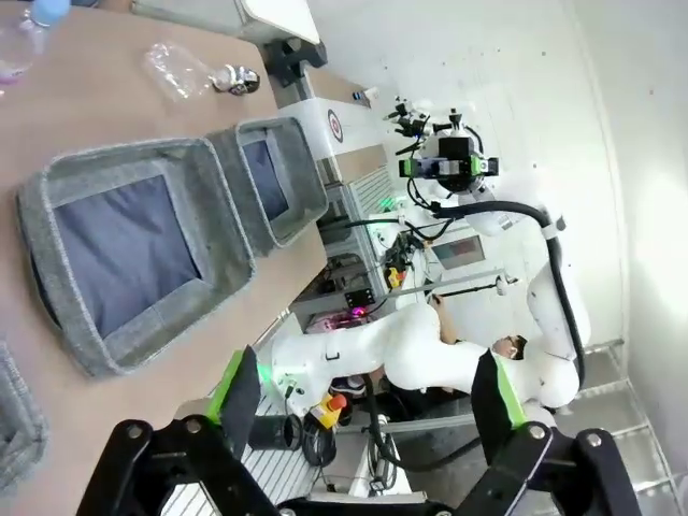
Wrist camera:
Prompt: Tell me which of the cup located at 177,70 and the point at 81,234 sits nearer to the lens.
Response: the point at 81,234

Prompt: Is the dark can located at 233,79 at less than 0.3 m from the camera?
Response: no

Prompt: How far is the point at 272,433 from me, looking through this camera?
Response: 0.764 m

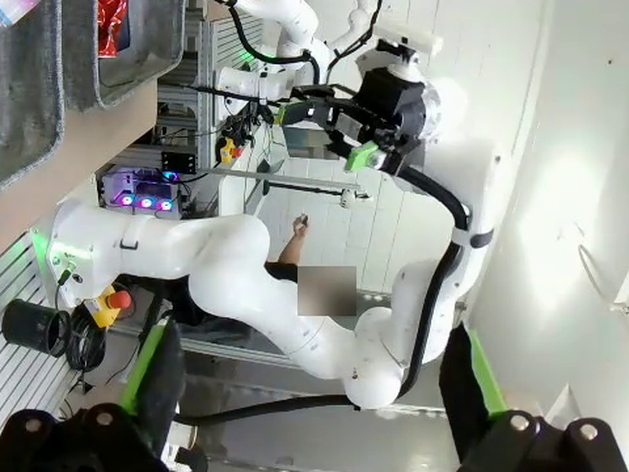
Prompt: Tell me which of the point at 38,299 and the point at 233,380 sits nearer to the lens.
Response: the point at 38,299

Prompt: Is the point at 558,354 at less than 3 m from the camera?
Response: yes

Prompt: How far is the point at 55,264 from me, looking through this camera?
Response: 0.783 m

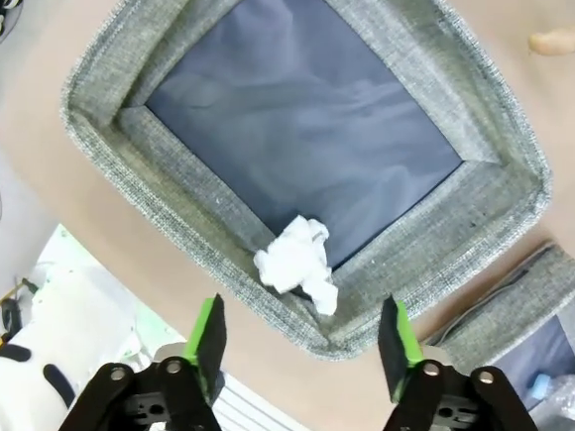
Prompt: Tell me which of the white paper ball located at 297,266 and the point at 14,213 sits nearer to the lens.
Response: the white paper ball located at 297,266

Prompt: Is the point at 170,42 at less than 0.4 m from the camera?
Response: yes

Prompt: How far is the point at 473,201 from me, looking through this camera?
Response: 0.258 m

